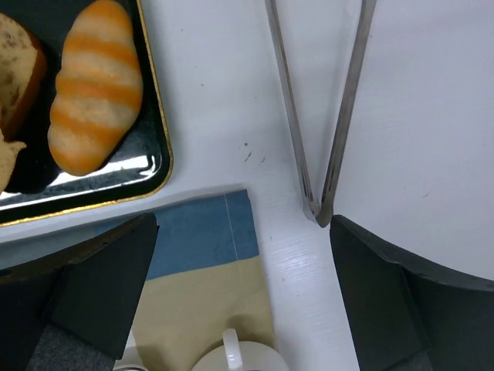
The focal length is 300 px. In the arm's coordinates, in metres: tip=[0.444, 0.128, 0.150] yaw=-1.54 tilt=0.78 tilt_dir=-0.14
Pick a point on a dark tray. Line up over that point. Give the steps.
Dark tray: at (40, 191)
Where the gripper would land: (225, 190)
Offset right in the image ≈ -0.151 m
Offset up in the image ≈ 0.003 m
Image right, in the arm's axes = (cos(yaw), sin(yaw)) = (cos(-1.54), sin(-1.54)) = (0.031, -1.000)
Image up, in the arm's axes = (-sin(yaw), cos(yaw)) = (1.000, 0.031)
Move = offset right × image right + offset up × image up = -0.151 × (0.031, -1.000) + 0.003 × (1.000, 0.031) = (-0.002, 0.151) m
Goal = tip + move = (0.444, 0.128) + (-0.002, 0.151) = (0.442, 0.279) m
Length of the move = √((-0.002)² + 0.151²) = 0.151 m
Lined up already (within 0.02 m)? 0.151 ≥ 0.02, so no
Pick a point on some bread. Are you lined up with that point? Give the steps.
Bread: at (98, 100)
Where the gripper would land: (225, 190)
Offset right in the image ≈ -0.092 m
Offset up in the image ≈ 0.071 m
Image right, in the arm's axes = (cos(yaw), sin(yaw)) = (cos(-1.54), sin(-1.54)) = (0.031, -1.000)
Image up, in the arm's axes = (-sin(yaw), cos(yaw)) = (1.000, 0.031)
Move = offset right × image right + offset up × image up = -0.092 × (0.031, -1.000) + 0.071 × (1.000, 0.031) = (0.068, 0.094) m
Goal = tip + move = (0.444, 0.128) + (0.068, 0.094) = (0.512, 0.222) m
Length of the move = √(0.068² + 0.094²) = 0.116 m
Lined up (within 0.02 m)? 0.116 ≥ 0.02, so no
